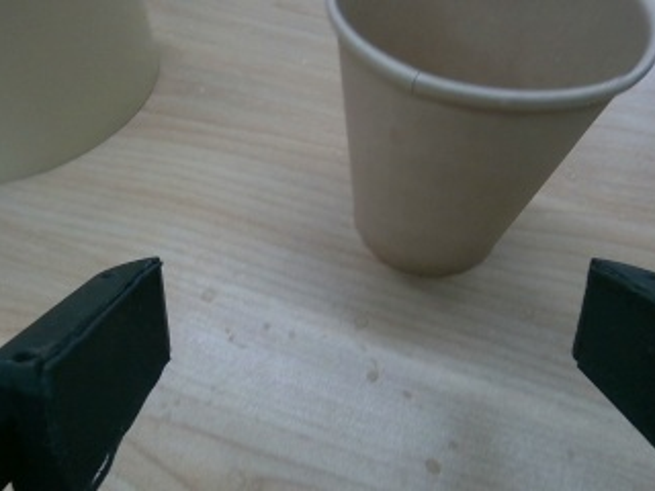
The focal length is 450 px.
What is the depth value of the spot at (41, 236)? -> 6.5 inches.
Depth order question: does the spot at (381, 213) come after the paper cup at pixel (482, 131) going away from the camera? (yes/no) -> Yes.
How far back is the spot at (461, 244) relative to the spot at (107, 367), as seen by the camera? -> 2.5 inches.
